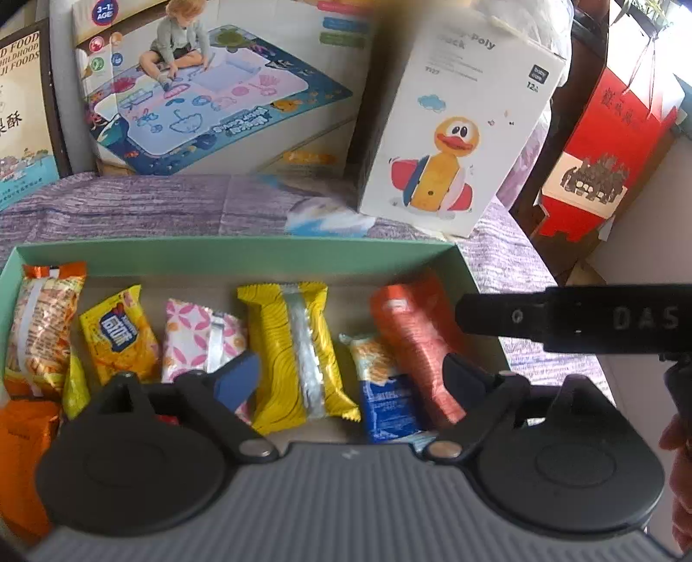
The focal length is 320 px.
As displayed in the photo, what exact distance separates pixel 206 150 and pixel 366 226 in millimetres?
195

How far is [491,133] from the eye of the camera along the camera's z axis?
25.5cm

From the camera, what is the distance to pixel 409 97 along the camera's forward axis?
0.24 m

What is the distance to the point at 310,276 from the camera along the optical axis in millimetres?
250

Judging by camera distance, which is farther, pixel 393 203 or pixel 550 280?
pixel 550 280

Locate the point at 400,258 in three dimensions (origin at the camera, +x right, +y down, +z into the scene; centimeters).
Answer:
(4.1, -1.4, 25.2)

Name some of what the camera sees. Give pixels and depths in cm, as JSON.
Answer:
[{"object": "long red-orange packet", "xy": [415, 345], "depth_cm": 21.6}, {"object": "green box", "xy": [242, 254], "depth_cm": 21.9}, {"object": "red carton", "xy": [606, 151], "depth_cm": 56.7}, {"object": "play-mat box", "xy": [207, 86], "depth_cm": 24.9}, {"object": "blue cracker packet", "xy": [387, 393], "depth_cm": 20.2}, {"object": "yellow packet", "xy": [293, 354], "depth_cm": 19.7}]

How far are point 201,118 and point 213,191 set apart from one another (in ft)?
0.27

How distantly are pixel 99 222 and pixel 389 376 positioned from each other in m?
0.31

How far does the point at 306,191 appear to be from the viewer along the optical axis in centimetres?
34.3

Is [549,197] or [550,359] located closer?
[550,359]

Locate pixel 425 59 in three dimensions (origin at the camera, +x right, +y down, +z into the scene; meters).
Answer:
(0.061, -0.172, 0.206)

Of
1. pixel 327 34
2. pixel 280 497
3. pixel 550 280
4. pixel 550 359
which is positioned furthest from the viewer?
pixel 550 280

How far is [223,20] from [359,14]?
0.401ft

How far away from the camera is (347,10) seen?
0.21 metres

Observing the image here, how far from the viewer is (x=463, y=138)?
10.33 inches

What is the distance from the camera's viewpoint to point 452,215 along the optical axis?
13.14 inches

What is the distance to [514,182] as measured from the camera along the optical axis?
0.47 meters
